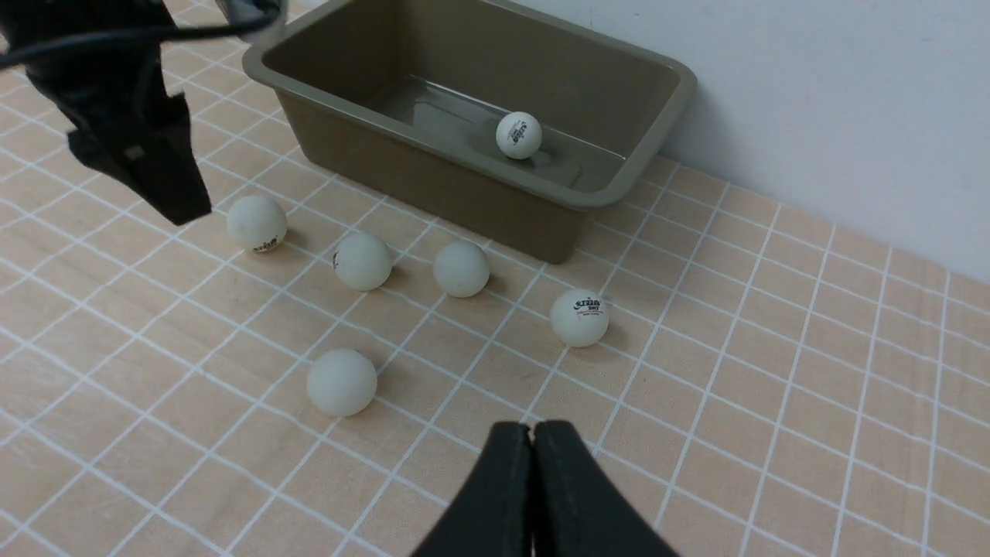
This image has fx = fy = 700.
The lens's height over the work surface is 0.368 m.
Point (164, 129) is 0.159 m above the work surface.
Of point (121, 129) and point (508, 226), point (121, 129) is higher.
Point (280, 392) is 0.000 m above the work surface.
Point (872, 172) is 0.054 m above the work surface.
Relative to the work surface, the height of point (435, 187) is 0.037 m.
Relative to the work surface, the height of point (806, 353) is 0.000 m.
